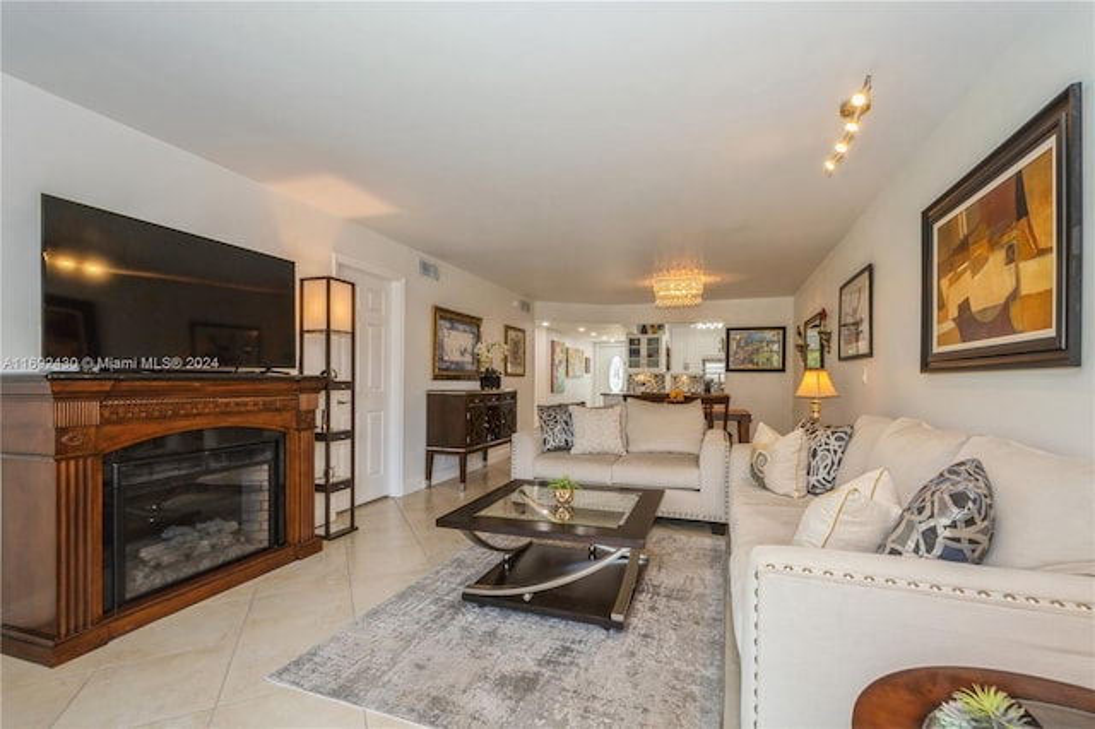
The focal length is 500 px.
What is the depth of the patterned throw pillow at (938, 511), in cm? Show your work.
Edge pixels: (886, 536), (993, 536)
True size ≈ 29.6 cm
Size in the image = 993 − 886 = 107 px
Depth = focal length × true size ÷ size in the image = 500 × 29.6 ÷ 107 = 138.3 cm
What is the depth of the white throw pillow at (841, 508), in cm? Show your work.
Edge pixels: (791, 543), (896, 492)
True size ≈ 35.9 cm
Size in the image = √((896 − 791)² + (543 − 492)²) = 117 px
Depth = focal length × true size ÷ size in the image = 500 × 35.9 ÷ 117 = 153.4 cm
